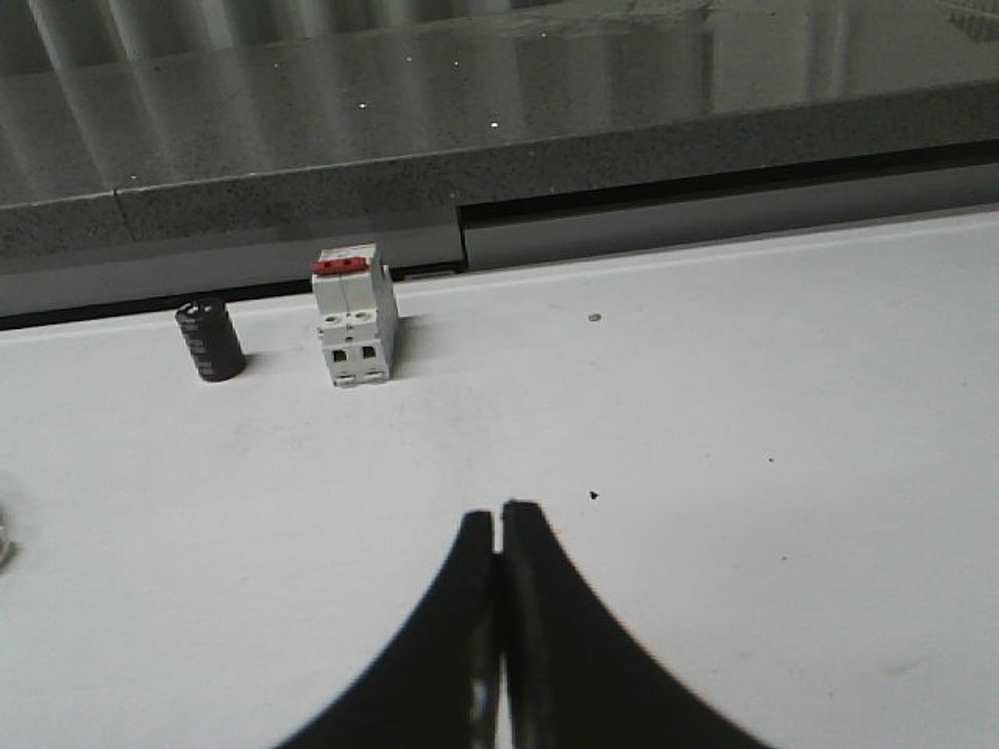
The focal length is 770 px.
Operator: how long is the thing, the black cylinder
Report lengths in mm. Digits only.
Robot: 52
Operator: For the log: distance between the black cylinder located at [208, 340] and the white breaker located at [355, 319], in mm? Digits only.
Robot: 99
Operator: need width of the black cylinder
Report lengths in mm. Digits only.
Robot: 29
